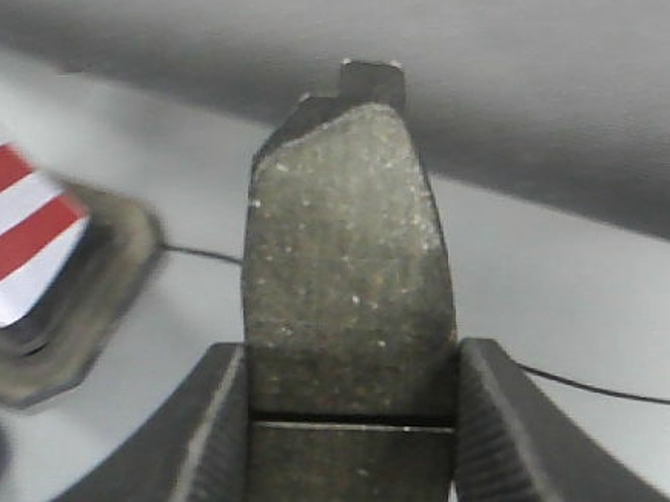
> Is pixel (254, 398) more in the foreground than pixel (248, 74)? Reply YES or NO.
YES
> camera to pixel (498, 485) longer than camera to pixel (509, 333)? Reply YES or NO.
NO
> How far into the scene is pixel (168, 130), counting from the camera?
Looks like 1369 millimetres.
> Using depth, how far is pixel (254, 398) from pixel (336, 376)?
Close to 13 millimetres.
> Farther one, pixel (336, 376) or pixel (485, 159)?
Pixel (485, 159).
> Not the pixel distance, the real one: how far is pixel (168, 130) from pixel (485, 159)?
It's about 1055 millimetres.
